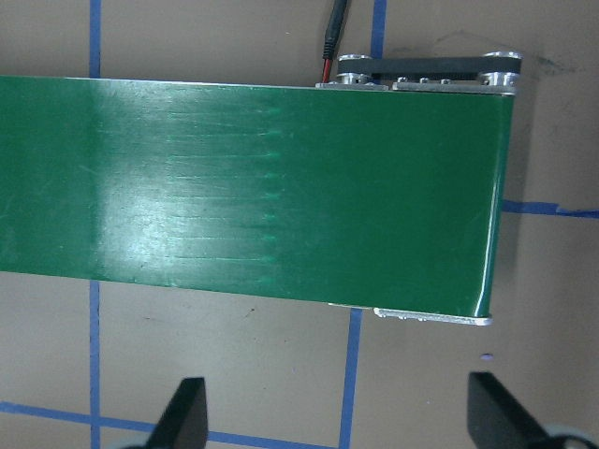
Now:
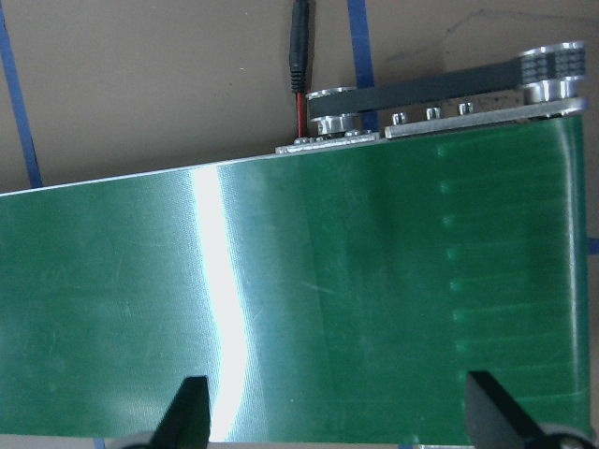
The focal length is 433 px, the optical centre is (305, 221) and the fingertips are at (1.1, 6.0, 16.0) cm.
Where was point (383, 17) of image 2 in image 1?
[396, 20]
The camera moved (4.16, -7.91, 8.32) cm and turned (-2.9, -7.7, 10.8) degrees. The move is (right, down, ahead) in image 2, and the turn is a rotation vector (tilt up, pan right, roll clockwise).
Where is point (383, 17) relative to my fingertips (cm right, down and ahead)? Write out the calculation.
Match in image 1: (396, 20)
Lens distortion: small
Without the rotation = (396, 20) rotated by (2.9, 7.7, -10.8) degrees = (417, -35)
Parallax in y = -35 - 17 = -52 px
Pixels from centre = -35 - 221 = -256 px
Depth = (focal length * move down - pixels from centre * move ahead) / parallax = (433 * (-7.91) - (-256) * 8.32) / (-52) = (-3425.03 - (-2129.92)) / (-52) = -1295.11 / (-52) = 24.9 cm
Right of the camera = (x - centre x) * depth / focal length = (383 - 305) * 24.9 / 433 = 4.5 cm
Down from the camera = (y - centre y) * depth / focal length = (17 - 221) * 24.9 / 433 = -11.7 cm
From the fingertips = (right, down, depth) - fingertips = (4.5, -11.7, 24.9) - (1.1, 6.0, 16.0) = (3.4, -17.7, 8.9) cm
Would closing now pinch that exact spot? no
